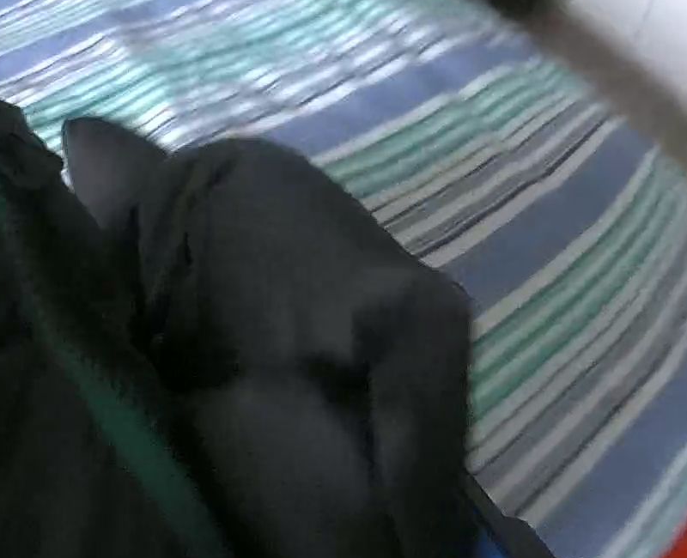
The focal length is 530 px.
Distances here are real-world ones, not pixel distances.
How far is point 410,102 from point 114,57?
0.332 m

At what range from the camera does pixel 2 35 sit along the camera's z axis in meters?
0.547

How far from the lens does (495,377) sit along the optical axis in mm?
386

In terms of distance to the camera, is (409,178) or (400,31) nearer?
(409,178)

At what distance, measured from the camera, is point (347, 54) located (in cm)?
57.6

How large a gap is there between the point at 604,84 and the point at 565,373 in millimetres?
1770

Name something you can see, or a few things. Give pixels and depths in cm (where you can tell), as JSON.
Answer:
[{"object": "striped bedspread", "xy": [298, 28], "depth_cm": 59.9}, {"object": "green zipper", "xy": [92, 397]}, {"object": "dark jacket", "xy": [126, 363]}]

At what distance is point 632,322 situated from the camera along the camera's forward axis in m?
0.445

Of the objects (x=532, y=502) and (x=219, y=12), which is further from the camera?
(x=219, y=12)

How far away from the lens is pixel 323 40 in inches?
23.10

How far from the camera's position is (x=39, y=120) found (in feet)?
1.509

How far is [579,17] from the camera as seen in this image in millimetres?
1980

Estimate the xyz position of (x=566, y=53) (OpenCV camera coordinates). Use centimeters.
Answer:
(90.0, -84.8, 180.1)

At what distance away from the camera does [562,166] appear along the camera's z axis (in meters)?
0.545

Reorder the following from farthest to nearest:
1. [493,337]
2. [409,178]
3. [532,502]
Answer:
[409,178] → [493,337] → [532,502]

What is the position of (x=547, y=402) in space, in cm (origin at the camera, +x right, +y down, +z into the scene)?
(16.0, 8.9, 38.2)

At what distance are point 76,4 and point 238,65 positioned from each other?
0.938 feet

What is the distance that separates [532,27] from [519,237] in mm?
1789
